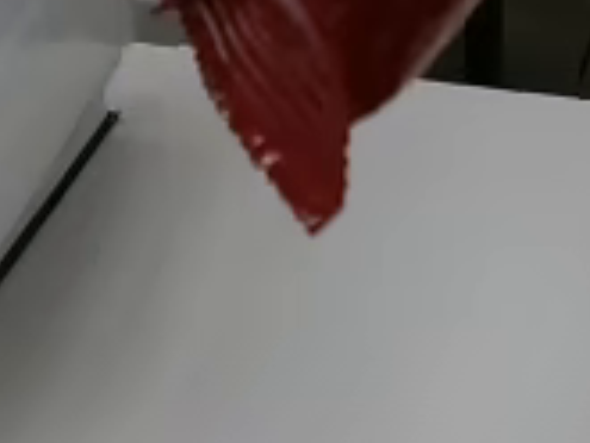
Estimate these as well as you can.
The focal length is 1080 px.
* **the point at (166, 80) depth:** 72.0 cm
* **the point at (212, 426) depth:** 48.2 cm
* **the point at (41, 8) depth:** 52.8 cm
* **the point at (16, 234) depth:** 59.7 cm
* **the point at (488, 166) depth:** 60.8 cm
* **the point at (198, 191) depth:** 62.4 cm
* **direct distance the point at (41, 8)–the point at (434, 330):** 24.2 cm
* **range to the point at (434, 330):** 51.3 cm
